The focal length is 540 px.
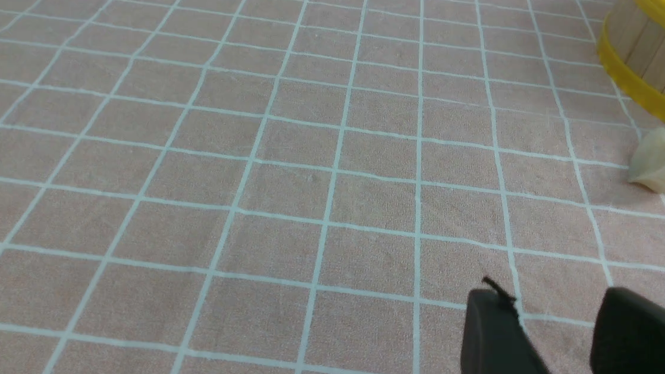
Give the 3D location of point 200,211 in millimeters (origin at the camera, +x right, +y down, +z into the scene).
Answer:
(-67, 13, 272)

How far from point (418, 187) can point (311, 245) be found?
0.247 feet

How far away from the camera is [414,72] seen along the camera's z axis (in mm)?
389

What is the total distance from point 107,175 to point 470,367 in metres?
0.232

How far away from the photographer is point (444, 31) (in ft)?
1.440

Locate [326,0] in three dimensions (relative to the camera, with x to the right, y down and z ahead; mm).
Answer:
(-5, -157, 457)

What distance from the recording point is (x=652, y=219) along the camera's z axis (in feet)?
0.997

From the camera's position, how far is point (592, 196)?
1.024 feet

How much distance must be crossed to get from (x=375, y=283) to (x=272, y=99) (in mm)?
151

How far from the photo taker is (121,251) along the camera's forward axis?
0.250 meters

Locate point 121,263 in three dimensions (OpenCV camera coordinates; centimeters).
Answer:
(-9.5, 3.5, 24.5)

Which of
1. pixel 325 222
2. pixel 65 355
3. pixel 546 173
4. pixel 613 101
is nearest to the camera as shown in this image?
pixel 65 355

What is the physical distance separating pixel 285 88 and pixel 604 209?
208 millimetres

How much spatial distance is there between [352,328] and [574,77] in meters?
0.283

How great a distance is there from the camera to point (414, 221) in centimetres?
28.3

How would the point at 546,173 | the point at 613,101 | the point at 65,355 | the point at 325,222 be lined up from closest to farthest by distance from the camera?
the point at 65,355
the point at 325,222
the point at 546,173
the point at 613,101

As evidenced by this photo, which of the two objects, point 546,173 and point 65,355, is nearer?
point 65,355

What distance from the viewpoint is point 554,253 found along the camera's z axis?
0.278 m

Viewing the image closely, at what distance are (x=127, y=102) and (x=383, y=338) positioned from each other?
0.691 ft

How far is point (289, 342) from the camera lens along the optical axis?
8.87 inches

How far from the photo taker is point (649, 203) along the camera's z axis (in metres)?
0.313

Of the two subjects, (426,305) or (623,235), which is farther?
(623,235)

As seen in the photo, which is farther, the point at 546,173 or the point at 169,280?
the point at 546,173
